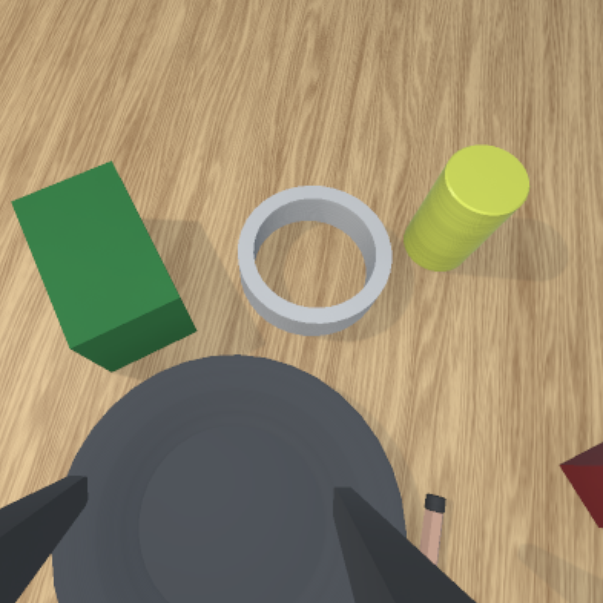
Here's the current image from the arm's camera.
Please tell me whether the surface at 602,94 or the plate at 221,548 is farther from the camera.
The surface at 602,94 is farther.
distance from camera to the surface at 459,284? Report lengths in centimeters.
The surface at 459,284 sits about 27.2 cm away.
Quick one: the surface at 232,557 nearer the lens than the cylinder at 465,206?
Yep.
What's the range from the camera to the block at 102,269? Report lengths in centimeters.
I'd estimate 19.3 cm.
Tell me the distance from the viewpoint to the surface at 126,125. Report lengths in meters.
Looks like 0.299 m.
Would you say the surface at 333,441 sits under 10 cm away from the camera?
Nope.
